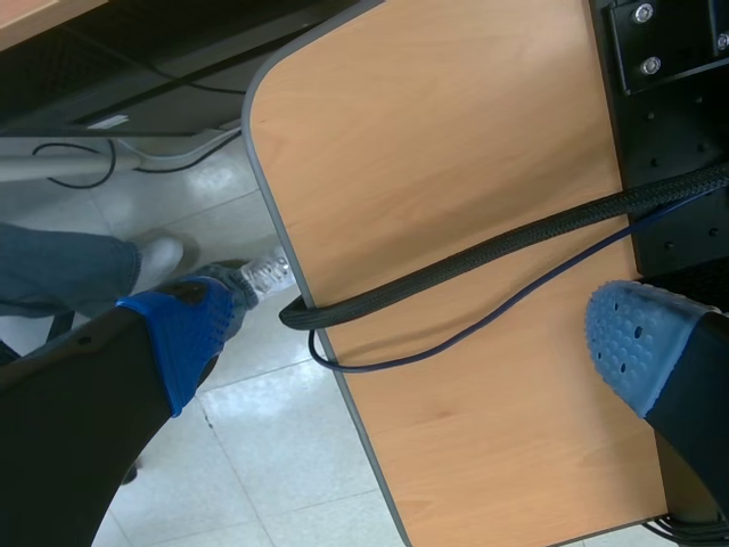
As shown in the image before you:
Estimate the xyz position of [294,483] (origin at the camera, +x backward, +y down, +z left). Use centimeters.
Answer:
(-130.9, 59.3, 21.5)

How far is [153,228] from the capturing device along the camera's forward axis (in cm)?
111.9

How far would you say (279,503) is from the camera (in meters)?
1.336

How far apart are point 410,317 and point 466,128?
14.3 centimetres

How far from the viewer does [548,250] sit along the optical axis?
32.6 centimetres

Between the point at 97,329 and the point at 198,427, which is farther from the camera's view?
the point at 198,427

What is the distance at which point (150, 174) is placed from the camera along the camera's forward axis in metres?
1.076

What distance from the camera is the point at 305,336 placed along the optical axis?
3.802 feet

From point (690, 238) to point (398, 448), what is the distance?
0.276 meters

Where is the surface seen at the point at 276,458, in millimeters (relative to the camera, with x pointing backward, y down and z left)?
(-1286, 509, 263)

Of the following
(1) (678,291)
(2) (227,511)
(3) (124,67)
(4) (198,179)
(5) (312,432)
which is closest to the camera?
(1) (678,291)

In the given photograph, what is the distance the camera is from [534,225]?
0.296 m

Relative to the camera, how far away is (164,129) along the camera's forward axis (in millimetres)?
840

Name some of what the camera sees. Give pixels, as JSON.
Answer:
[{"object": "black cable", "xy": [478, 256]}]

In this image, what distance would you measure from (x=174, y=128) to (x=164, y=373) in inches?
35.13

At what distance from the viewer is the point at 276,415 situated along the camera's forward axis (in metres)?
1.240

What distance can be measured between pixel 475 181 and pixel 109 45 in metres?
0.370

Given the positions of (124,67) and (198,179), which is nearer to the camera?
(124,67)
